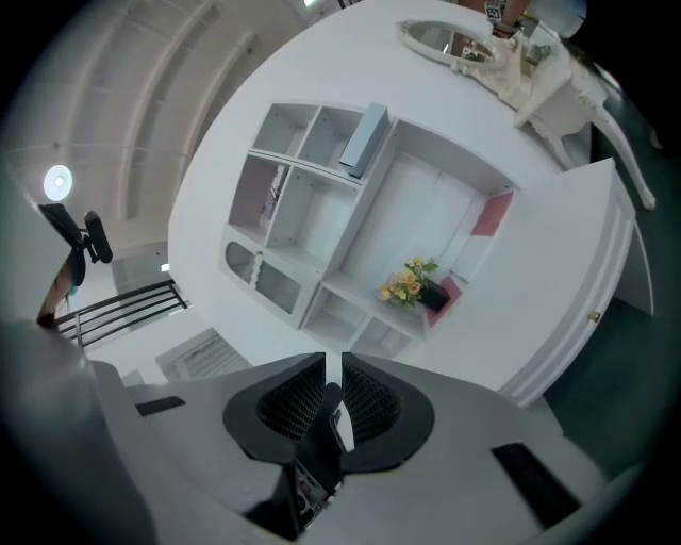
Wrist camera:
Prompt: What distance is there between pixel 234,342 and the black pot at 433,296? Use a full sentence.
Response: The vector from pixel 234,342 to the black pot at 433,296 has a length of 190.7 centimeters.

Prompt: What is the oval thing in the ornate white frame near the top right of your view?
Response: It is a mirror.

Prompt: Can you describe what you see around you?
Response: I'm looking through a wide fisheye view at a white shelving unit with several open compartments, a few of them holding items such as yellow-orange flowers and a pale blue-grey box. A white ornate table with an oval mirror is at the upper right, and a black railing is at the left. My gripper's black fingers are at the bottom of the view.

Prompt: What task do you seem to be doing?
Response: Possibly arranging or picking up items on a white shelf.

